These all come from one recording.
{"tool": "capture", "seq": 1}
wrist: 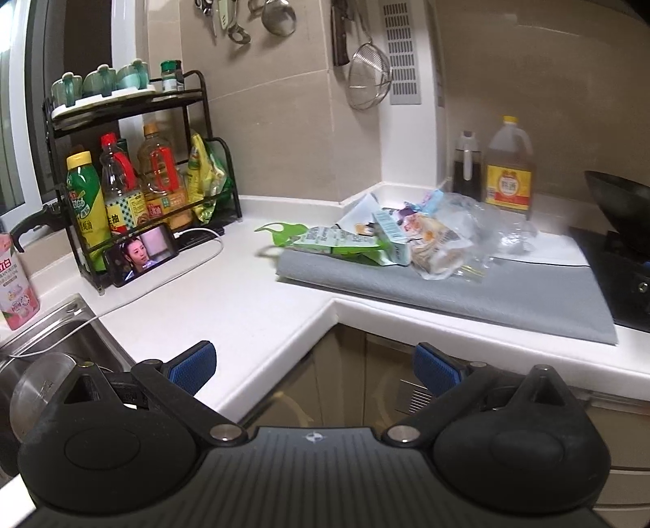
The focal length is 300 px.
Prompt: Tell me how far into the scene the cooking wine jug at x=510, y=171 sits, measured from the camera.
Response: 60.4cm

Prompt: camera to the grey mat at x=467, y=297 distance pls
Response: 34.9cm

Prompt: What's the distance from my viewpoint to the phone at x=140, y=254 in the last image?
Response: 53.6cm

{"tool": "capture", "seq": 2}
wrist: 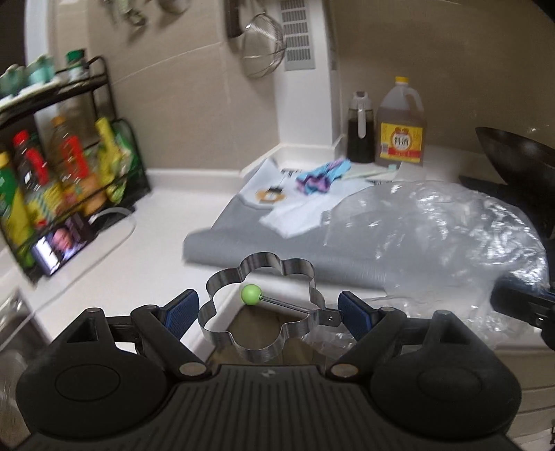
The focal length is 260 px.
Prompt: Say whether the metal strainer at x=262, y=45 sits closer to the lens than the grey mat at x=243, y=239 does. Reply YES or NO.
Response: NO

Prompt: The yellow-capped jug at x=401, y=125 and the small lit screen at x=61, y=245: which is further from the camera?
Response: the yellow-capped jug

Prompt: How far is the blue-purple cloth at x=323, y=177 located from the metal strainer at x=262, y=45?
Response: 34.0cm

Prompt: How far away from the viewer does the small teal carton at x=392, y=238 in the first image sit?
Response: 46.2cm

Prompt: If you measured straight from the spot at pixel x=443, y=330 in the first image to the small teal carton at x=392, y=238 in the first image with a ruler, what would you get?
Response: 18.2cm

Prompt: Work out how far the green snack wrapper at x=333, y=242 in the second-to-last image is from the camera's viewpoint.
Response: 44.9cm

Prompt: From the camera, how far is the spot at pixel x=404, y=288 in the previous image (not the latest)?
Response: 37.8cm

